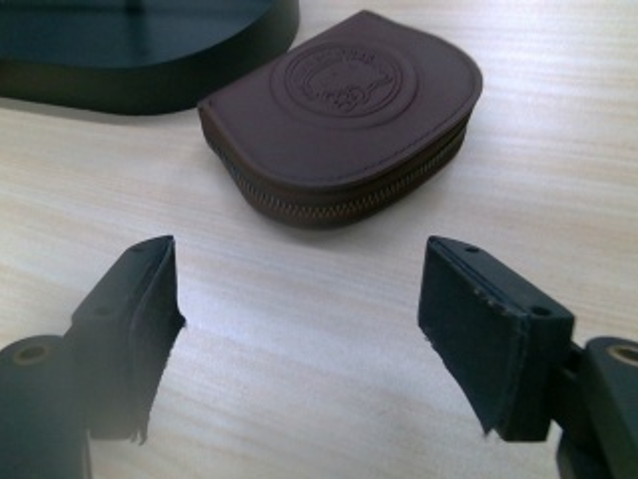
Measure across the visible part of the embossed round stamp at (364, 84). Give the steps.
Actual span: about 5.7 cm
Edges: (274, 84), (415, 84)
Span in pixels = 415 - 274 = 141 px
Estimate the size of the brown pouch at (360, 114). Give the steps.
Actual span: about 10.8 cm
Edges: (237, 183), (468, 56)
Span in pixels = sqrt((468 - 237)^2 + (183 - 56)^2) = 264 px
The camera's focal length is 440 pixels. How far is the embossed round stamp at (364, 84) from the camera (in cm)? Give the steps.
Distance from the camera = focal length * actual span / span in pixels = 440 * 5.7 / 141 = 17.8 cm
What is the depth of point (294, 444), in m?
0.130
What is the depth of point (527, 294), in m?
0.072
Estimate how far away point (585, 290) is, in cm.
14.3
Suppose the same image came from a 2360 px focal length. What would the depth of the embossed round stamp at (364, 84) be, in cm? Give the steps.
Distance from the camera = focal length * actual span / span in pixels = 2360 * 5.7 / 141 = 95.4 cm
